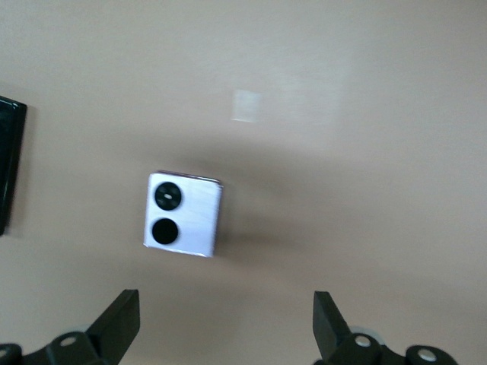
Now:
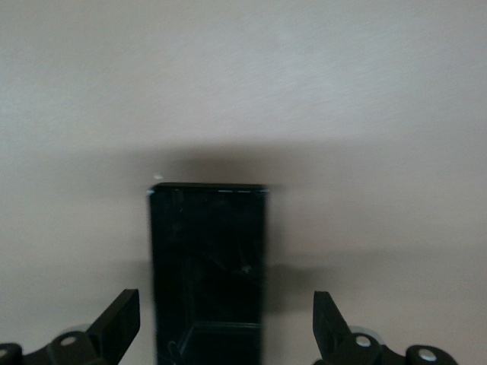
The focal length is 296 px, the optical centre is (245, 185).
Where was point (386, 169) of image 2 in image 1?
[93, 117]
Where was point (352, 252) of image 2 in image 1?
[70, 160]
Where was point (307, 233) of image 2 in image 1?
[47, 141]
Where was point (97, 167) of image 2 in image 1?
out of view
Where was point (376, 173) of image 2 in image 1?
[88, 118]
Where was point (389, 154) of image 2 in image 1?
[96, 109]
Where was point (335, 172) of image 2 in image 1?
[66, 111]
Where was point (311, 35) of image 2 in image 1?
[61, 29]
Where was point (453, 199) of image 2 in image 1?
[127, 145]
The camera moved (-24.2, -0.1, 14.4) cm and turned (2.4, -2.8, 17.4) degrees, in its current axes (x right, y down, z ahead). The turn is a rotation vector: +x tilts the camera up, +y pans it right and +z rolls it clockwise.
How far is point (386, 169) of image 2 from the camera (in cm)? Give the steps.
In image 1: (93, 117)
Lens distortion: small
Without the rotation = (93, 117) rotated by (-2.4, 2.8, -17.4) degrees = (100, 176)
Shift in x = 100 - 386 = -286 px
Pixels from centre = 100 - 245 = -145 px
Depth = (focal length * move right - pixels from centre * move ahead) / shift = (296 * (-24.2) - (-145) * 14.4) / (-286) = (-7163.2 - (-2088)) / (-286) = -5075.2 / (-286) = 17.7 cm
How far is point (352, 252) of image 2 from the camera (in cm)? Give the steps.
In image 1: (70, 160)
Lens distortion: small
Without the rotation = (70, 160) rotated by (-2.4, 2.8, -17.4) degrees = (91, 223)
Shift in x = 91 - 352 = -261 px
Pixels from centre = 91 - 245 = -154 px
Depth = (focal length * move right - pixels from centre * move ahead) / shift = (296 * (-24.2) - (-154) * 14.4) / (-261) = (-7163.2 - (-2217.6)) / (-261) = -4945.6 / (-261) = 18.9 cm
